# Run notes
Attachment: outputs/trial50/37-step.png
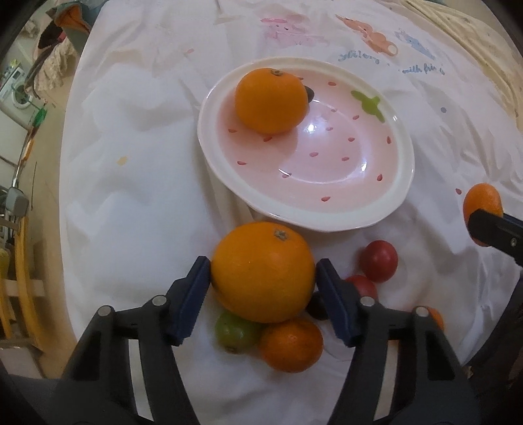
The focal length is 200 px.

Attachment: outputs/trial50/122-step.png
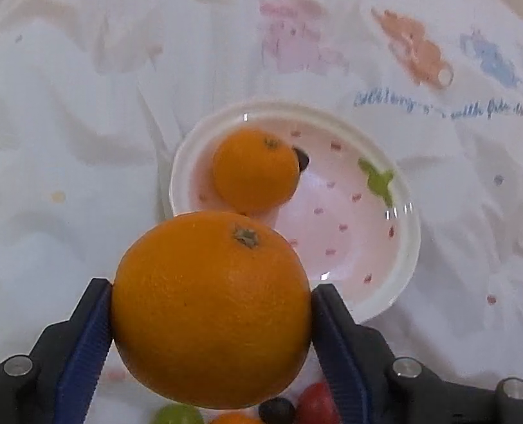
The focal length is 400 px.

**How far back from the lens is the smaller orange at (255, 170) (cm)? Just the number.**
26.8

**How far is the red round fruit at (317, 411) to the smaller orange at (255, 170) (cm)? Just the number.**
16.3

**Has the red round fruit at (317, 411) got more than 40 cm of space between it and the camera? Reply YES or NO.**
NO

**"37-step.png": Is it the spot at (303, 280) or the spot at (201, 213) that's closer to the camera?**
spot at (303, 280)

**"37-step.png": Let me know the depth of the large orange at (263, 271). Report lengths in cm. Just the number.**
9.5

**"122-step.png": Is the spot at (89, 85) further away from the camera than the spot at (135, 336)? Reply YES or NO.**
YES

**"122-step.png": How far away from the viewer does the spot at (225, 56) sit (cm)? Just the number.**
35.7

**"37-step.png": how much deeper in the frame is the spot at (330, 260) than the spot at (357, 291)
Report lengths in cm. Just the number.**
6.1

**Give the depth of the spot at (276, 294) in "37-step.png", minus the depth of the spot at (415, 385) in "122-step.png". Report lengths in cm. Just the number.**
2.0

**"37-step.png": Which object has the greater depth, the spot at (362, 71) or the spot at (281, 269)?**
spot at (362, 71)

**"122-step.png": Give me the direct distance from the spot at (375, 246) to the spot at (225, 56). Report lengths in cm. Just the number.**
22.1

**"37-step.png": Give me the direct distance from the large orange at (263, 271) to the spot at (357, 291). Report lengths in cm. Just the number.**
4.7

